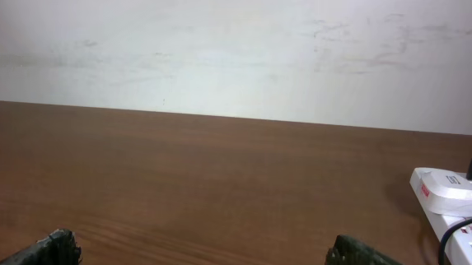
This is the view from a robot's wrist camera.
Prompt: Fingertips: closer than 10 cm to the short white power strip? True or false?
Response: False.

